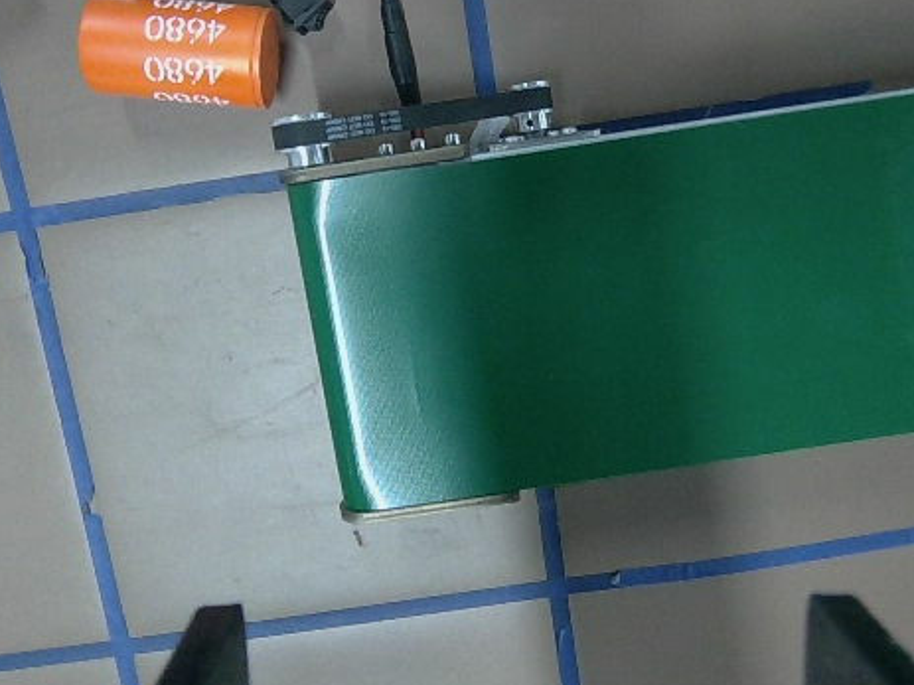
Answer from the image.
- Shift needed to aim at the orange cylinder seen at <147, 46>, excluding any forward motion?
- 14.6 cm left, 13.7 cm up
- What distance along the pointing axis separates the jaws from the orange cylinder seen at <147, 46>?
- 25.6 cm
